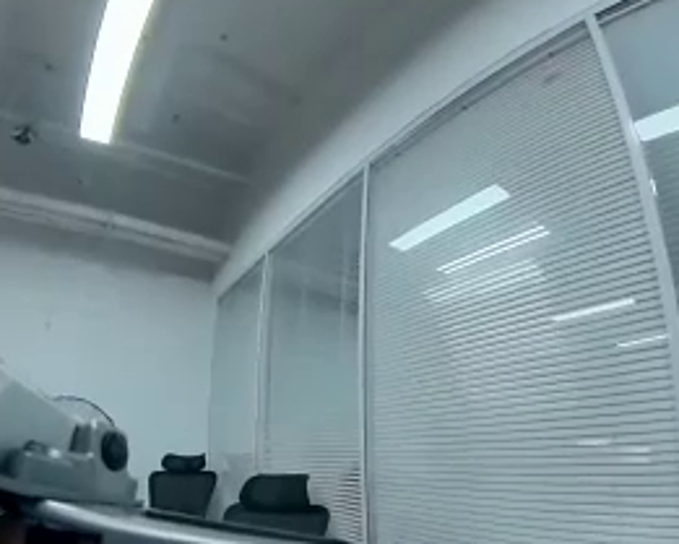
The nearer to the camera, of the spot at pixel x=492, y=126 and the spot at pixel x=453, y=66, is the spot at pixel x=492, y=126.
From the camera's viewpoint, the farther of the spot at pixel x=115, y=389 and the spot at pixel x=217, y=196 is the spot at pixel x=217, y=196.
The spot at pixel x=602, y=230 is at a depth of 81cm.
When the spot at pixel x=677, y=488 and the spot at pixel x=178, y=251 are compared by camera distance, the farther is the spot at pixel x=178, y=251.
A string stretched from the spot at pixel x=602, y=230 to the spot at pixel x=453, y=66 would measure 102cm.
